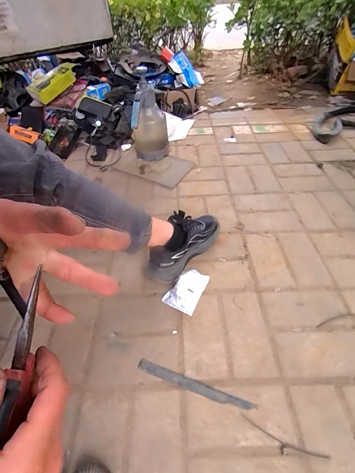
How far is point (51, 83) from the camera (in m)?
1.199
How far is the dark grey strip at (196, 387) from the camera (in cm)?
46.0
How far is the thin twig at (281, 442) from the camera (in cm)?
40.0
